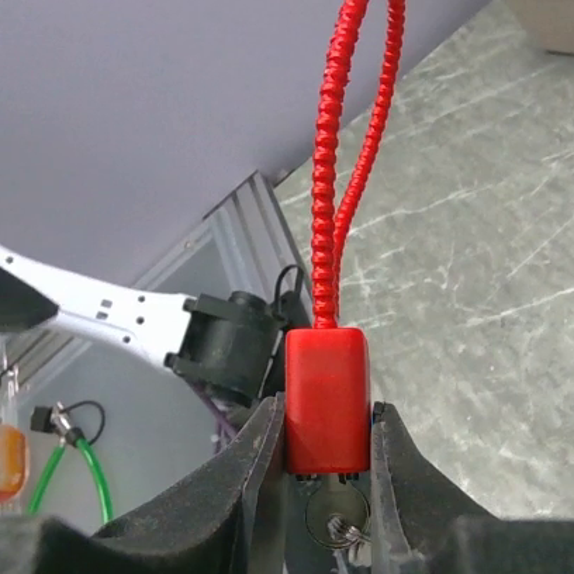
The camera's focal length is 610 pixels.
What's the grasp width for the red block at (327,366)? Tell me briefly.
The width across the red block at (327,366) works out to 17 mm.
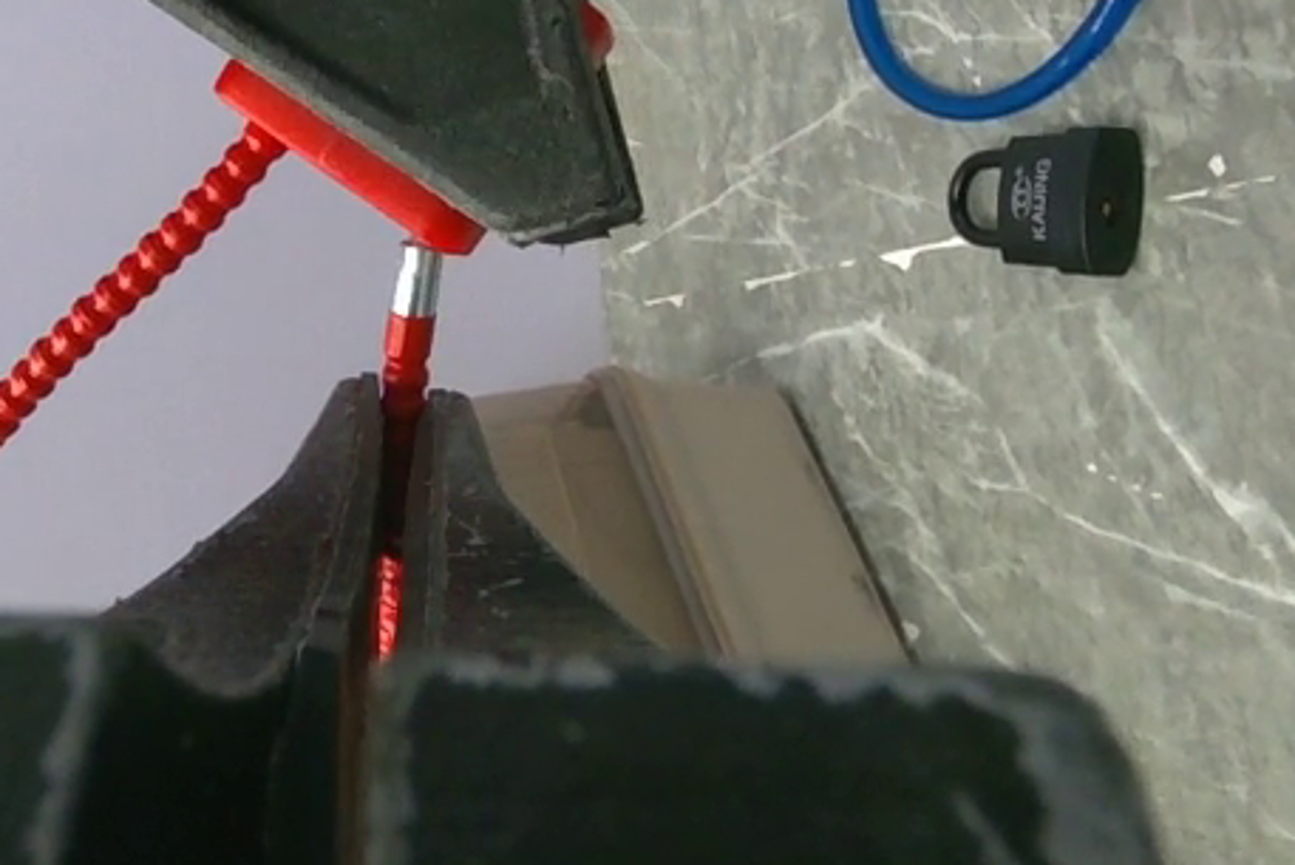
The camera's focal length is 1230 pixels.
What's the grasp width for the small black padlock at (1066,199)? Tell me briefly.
The width across the small black padlock at (1066,199) works out to 50 mm.
